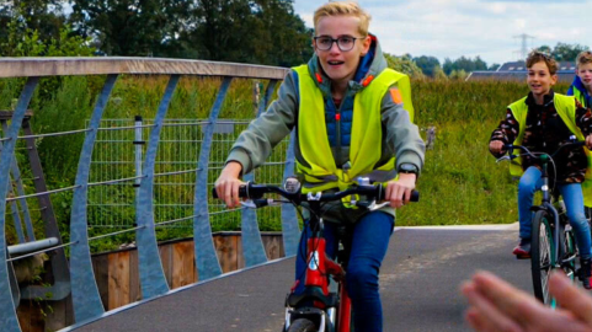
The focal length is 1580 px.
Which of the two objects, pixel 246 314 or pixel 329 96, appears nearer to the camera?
pixel 329 96

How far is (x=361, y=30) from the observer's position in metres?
5.82

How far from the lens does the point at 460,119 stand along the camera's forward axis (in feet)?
134

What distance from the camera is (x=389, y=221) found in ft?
18.8

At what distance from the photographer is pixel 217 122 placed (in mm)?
13462

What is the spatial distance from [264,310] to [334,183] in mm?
4986

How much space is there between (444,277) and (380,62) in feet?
22.8

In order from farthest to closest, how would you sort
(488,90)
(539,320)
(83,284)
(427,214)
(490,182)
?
(488,90) > (490,182) > (427,214) > (83,284) > (539,320)

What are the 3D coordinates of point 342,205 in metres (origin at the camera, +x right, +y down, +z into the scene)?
(0.16, 0.14, 5.57)

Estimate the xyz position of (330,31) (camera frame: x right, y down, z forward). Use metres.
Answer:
(0.12, -0.49, 5.75)

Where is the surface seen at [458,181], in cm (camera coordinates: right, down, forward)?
(324, 31, 3172)

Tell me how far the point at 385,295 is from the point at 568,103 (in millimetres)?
1911

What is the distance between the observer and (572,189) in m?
10.9

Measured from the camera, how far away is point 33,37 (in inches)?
853

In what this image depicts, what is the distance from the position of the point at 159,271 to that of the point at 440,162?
22239 millimetres

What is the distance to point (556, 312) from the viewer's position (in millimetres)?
1548

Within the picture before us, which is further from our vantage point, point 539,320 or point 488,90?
point 488,90

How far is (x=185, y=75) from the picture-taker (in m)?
11.2

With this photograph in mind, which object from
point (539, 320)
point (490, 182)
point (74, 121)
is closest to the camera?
point (539, 320)

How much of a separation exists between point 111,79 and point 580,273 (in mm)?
3613

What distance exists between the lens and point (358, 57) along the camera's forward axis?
5.82m

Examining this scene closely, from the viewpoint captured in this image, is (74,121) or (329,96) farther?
(74,121)

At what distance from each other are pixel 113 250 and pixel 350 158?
8447mm
